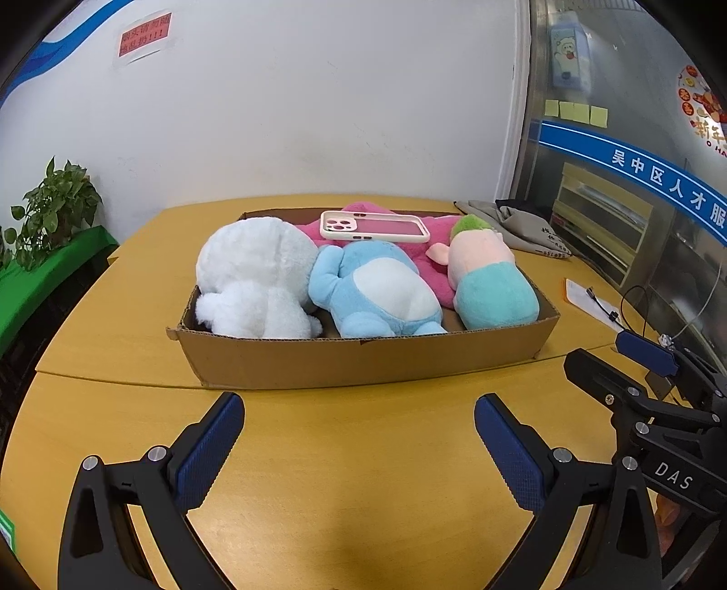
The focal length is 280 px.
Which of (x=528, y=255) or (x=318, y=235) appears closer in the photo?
(x=318, y=235)

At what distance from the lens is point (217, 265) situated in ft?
0.876

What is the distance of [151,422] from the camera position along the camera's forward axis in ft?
0.740

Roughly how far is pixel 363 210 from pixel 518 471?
1.309 ft

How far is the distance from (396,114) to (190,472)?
1.012 m

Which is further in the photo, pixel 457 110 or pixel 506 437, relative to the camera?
pixel 457 110

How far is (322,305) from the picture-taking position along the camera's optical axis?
0.984 feet

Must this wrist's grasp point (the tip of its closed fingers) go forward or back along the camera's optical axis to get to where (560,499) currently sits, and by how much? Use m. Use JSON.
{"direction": "back", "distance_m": 0.083}

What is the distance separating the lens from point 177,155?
70.3cm

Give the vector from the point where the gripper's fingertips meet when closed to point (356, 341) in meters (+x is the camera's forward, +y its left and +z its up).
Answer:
(0.107, 0.002, 0.010)

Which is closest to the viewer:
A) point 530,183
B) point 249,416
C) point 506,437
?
point 506,437

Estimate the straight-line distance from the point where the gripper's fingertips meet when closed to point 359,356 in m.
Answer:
0.125

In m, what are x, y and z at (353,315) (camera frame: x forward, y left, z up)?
(0.267, 0.005, -0.003)

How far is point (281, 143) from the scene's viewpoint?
773 mm

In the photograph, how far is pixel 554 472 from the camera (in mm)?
59

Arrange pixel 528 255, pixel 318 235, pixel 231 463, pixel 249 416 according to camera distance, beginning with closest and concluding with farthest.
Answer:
pixel 231 463
pixel 249 416
pixel 318 235
pixel 528 255

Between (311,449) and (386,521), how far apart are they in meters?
0.097

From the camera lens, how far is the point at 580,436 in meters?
0.243

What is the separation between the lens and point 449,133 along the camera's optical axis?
32.31 inches

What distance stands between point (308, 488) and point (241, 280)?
0.207 m

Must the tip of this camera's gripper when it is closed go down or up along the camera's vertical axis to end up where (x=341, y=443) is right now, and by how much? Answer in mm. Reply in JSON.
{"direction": "down", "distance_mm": 90}

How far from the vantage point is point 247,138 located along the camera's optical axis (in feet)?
2.418

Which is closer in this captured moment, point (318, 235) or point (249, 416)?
point (249, 416)

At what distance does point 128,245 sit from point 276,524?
0.760 m

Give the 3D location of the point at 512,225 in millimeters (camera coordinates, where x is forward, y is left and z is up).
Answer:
(680, -432, 244)

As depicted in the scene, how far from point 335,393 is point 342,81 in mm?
903

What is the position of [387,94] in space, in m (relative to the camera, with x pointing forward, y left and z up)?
(0.714, -0.092, 0.713)
